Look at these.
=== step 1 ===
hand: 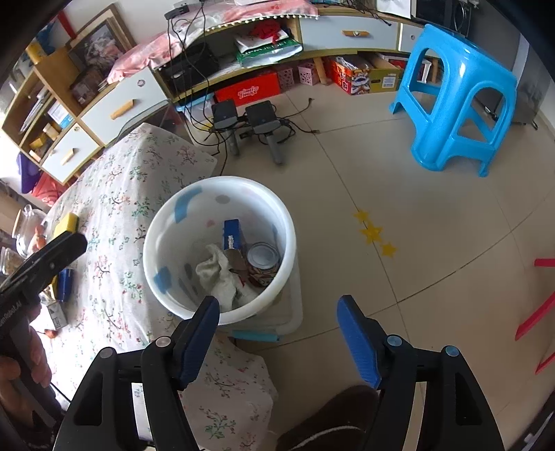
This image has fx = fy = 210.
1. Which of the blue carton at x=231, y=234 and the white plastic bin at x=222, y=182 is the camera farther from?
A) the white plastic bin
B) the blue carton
B)
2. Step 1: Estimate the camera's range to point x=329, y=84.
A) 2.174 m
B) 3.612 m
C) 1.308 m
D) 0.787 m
D)
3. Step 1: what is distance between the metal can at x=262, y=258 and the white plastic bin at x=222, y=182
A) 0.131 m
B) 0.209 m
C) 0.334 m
A)
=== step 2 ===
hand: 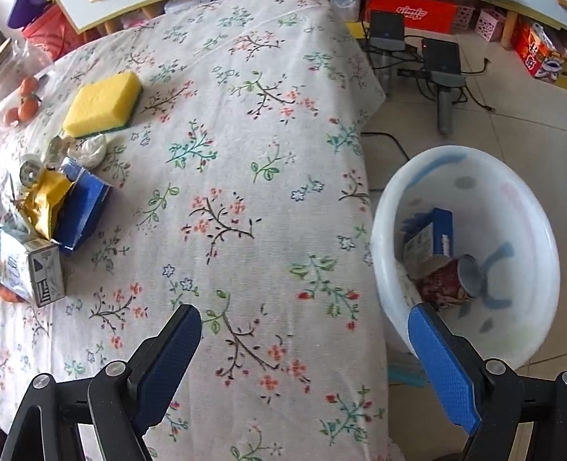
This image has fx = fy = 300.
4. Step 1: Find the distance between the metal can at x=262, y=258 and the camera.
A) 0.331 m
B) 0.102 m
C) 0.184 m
A)
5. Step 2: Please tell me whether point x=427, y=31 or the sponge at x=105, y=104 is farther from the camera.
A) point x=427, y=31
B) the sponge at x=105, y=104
A)
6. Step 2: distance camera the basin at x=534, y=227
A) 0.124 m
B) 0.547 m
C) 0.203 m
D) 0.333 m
C)
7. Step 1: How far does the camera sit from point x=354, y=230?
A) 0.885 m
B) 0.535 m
B)
